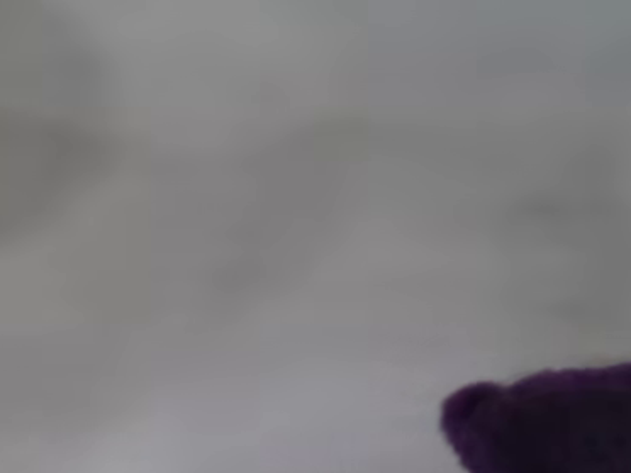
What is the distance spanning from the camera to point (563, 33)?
0.283m

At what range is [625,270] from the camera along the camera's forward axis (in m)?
0.268

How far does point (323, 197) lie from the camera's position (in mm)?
284

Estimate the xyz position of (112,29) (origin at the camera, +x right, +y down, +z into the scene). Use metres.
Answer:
(-0.058, -0.060, 0.299)

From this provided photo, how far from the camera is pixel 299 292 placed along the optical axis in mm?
280

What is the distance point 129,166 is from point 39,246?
0.033 m

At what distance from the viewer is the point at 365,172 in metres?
0.283

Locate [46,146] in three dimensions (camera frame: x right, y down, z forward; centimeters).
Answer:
(-7.6, -2.6, 29.6)

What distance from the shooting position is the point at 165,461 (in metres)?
0.278

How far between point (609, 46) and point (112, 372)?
0.163m

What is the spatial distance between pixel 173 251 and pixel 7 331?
0.049 meters

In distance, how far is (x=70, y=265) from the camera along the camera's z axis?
289 mm

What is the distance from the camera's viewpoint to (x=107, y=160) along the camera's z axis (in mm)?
294

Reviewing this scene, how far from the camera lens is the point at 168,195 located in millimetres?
290

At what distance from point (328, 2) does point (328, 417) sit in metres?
0.117

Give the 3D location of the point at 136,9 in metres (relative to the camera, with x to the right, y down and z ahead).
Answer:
(-0.052, -0.066, 0.300)

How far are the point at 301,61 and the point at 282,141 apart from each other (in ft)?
0.079

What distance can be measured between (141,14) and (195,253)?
0.238ft
